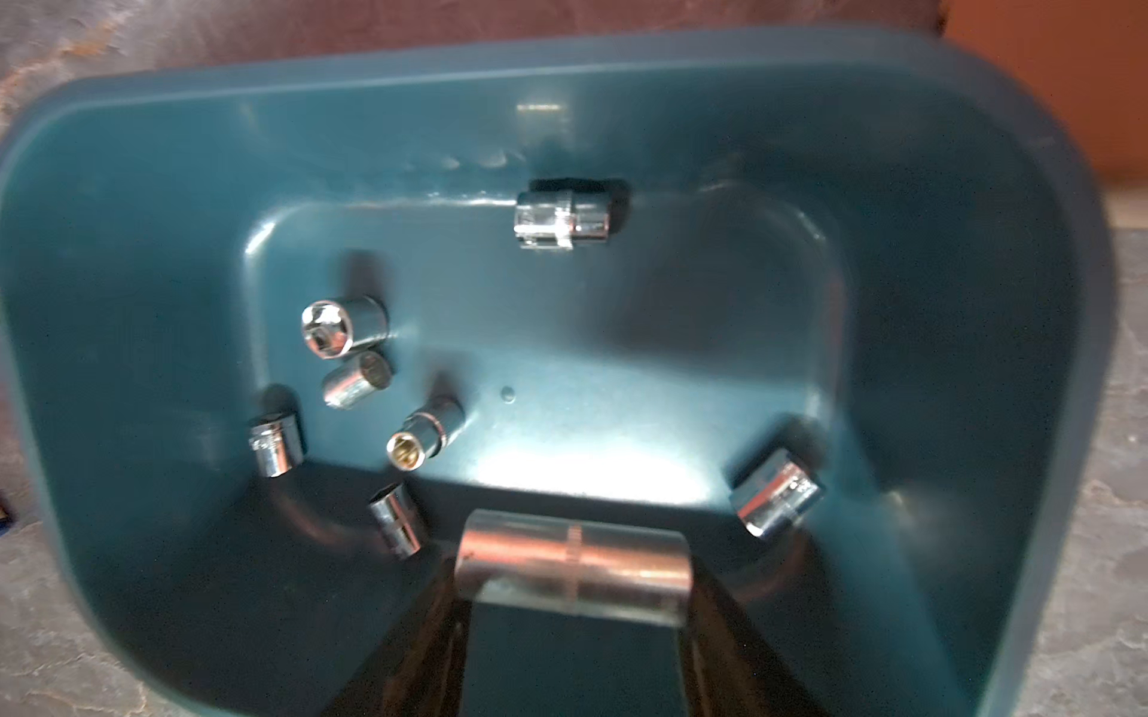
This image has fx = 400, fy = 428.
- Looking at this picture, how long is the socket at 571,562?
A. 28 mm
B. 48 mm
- B. 48 mm
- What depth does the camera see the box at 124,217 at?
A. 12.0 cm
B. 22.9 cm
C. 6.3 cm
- A. 12.0 cm
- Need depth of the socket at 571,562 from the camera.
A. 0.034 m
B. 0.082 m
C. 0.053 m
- B. 0.082 m
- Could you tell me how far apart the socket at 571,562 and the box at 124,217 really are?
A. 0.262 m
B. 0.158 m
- B. 0.158 m
